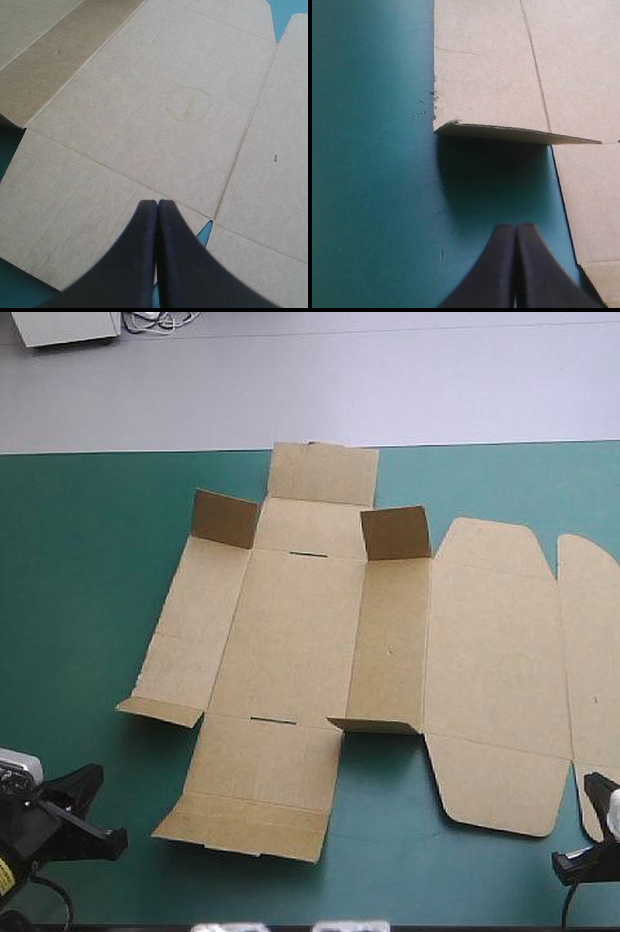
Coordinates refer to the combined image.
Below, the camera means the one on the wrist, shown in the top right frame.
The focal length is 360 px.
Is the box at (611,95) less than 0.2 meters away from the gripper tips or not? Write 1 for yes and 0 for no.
0
